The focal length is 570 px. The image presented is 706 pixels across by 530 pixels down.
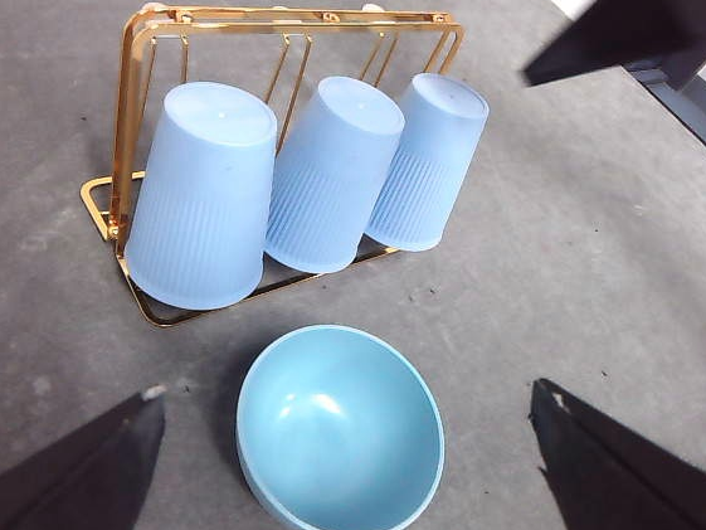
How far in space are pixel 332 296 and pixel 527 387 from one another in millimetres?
172

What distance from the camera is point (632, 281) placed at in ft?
1.947

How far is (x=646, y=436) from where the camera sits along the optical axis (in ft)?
1.551

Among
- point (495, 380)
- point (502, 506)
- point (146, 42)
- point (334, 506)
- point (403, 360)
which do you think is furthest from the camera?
point (495, 380)

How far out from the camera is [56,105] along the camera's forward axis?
44.2cm

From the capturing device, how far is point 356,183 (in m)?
0.330

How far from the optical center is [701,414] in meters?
0.513

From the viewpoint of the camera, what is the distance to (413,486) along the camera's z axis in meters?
0.317

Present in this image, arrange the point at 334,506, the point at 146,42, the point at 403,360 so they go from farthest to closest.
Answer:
the point at 403,360 > the point at 334,506 > the point at 146,42

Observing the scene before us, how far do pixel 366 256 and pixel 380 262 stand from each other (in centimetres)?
1.3

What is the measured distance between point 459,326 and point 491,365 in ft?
0.128

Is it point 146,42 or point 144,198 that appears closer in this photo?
point 146,42

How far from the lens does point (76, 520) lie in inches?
3.55

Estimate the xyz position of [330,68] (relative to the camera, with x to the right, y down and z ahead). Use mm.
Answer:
(-24, -211, 614)

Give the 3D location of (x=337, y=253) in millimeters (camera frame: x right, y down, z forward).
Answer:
(-10, -7, 366)

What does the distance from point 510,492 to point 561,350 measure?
0.149 m

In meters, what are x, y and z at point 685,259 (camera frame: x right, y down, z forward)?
(0.377, -0.006, 0.655)

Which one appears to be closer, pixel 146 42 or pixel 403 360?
pixel 146 42

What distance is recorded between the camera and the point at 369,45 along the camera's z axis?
67.2cm

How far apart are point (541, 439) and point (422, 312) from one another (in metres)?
0.343

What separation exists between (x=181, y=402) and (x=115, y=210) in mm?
128

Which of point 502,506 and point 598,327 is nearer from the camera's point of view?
point 502,506

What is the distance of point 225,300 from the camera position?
0.333 meters
